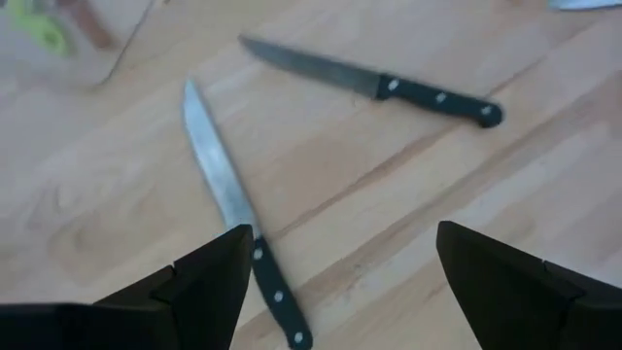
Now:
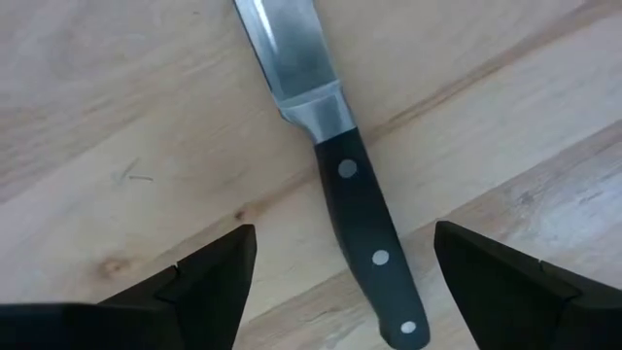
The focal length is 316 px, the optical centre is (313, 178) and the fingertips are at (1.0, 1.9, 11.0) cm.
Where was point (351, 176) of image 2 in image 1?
[259, 258]
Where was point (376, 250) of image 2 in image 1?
[276, 291]
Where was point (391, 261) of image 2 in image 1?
[284, 298]
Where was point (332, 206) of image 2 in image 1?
[254, 273]
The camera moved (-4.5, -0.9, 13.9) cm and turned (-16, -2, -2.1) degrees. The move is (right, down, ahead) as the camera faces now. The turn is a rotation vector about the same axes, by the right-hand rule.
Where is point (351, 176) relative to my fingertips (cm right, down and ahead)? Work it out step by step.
In image 1: (259, 258)
Lens distortion: small
With the camera's turn undone = (259, 258) rotated by (16, 2, 2.1) degrees = (271, 166)
Shift in x = 271 - 351 = -80 px
Pixels from centre = 271 - 313 = -42 px
Depth = (focal length * move right - pixels from centre * move ahead) / shift = (316 * (-4.5) - (-42) * 13.9) / (-80) = (-1422 - (-583.8)) / (-80) = -838.2 / (-80) = 10.5 cm
Right of the camera = (x - centre x) * depth / focal length = (351 - 313) * 10.5 / 316 = 1.3 cm
Down from the camera = (y - centre y) * depth / focal length = (176 - 178) * 10.5 / 316 = -0.1 cm
From the fingertips = (right, down, depth) - fingertips = (1.3, -0.1, 10.5) - (1.0, 1.9, 11.0) = (0.3, -2.0, -0.5) cm
Between the fingers? no
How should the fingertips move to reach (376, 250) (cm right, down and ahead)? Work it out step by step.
In image 1: (276, 291)
Lens distortion: small
With the camera's turn undone = (276, 291) rotated by (16, 2, 2.1) degrees = (287, 197)
Shift in x = 287 - 376 = -89 px
Pixels from centre = 287 - 313 = -26 px
Depth = (focal length * move right - pixels from centre * move ahead) / shift = (316 * (-4.5) - (-26) * 13.9) / (-89) = (-1422 - (-361.4)) / (-89) = -1060.6 / (-89) = 11.9 cm
Right of the camera = (x - centre x) * depth / focal length = (376 - 313) * 11.9 / 316 = 2.4 cm
Down from the camera = (y - centre y) * depth / focal length = (250 - 178) * 11.9 / 316 = 2.7 cm
From the fingertips = (right, down, depth) - fingertips = (2.4, 2.7, 11.9) - (1.0, 1.9, 11.0) = (1.4, 0.8, 0.9) cm
Between the fingers? maybe
